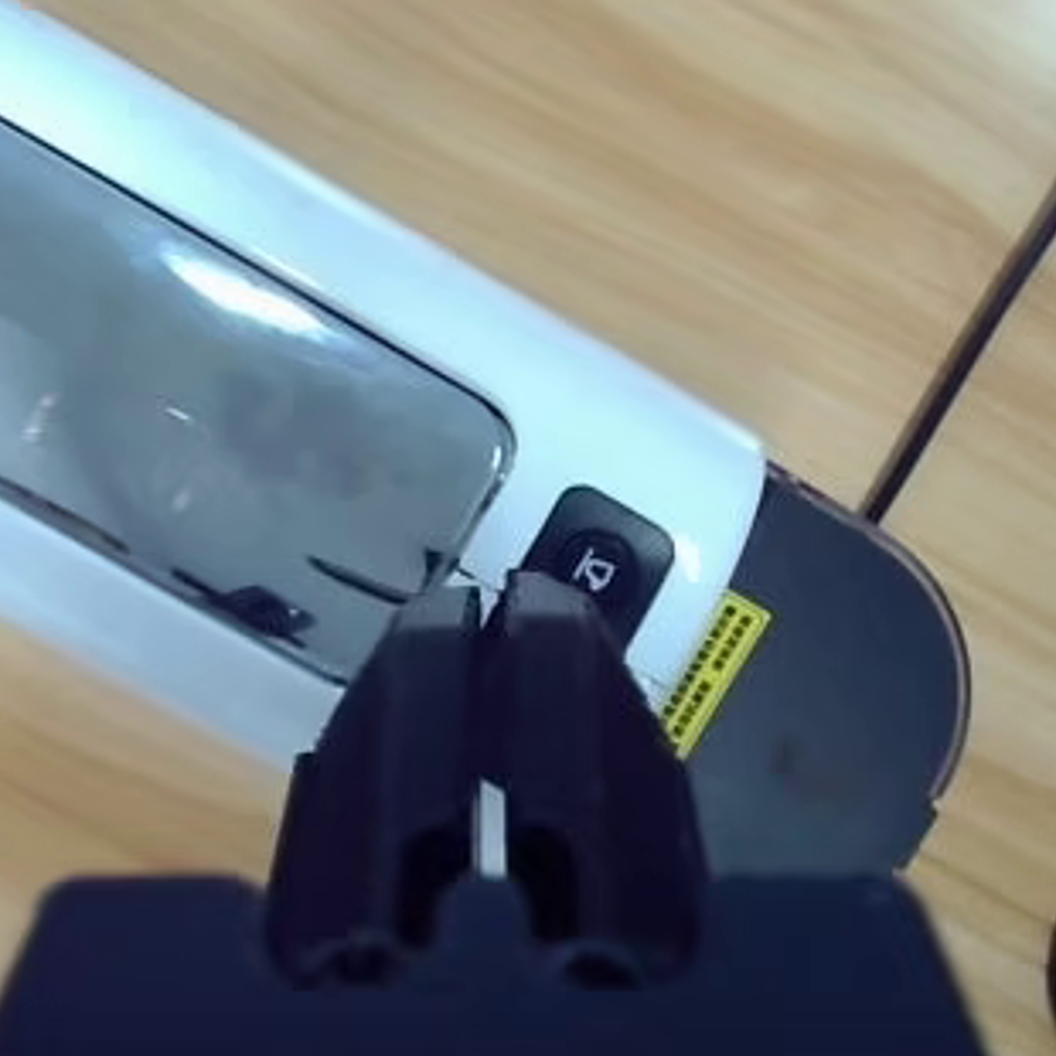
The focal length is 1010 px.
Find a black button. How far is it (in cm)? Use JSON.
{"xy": [597, 543], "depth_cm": 15.4}
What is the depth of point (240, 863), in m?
0.379
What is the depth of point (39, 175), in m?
0.151
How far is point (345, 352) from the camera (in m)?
0.153
